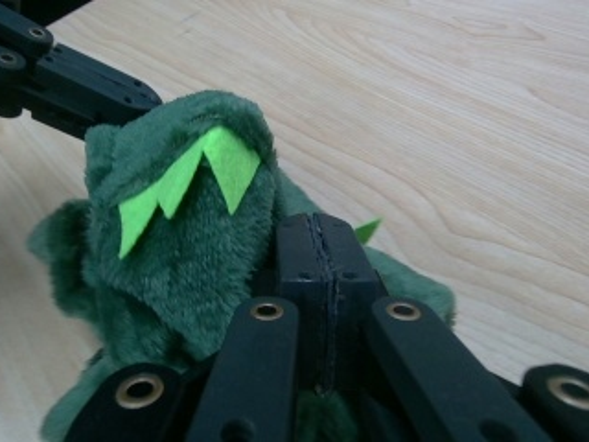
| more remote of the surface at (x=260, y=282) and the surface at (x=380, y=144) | the surface at (x=380, y=144) |
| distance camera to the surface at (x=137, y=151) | 9.8 centimeters |
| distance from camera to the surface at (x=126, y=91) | 13.8 centimeters |
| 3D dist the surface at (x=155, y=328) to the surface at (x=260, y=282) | 3.1 centimeters |
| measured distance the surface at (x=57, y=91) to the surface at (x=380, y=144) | 16.0 centimeters |
